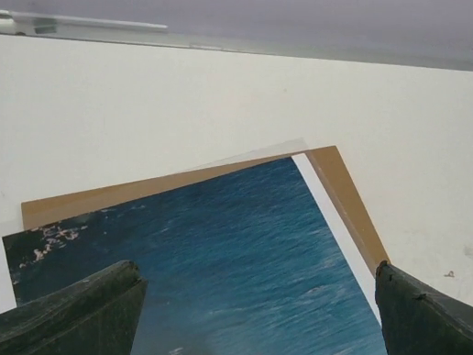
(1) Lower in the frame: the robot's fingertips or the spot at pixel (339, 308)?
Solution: the spot at pixel (339, 308)
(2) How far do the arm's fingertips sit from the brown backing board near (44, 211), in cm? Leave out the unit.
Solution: 26.5
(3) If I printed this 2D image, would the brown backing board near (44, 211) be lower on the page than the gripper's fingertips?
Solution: no
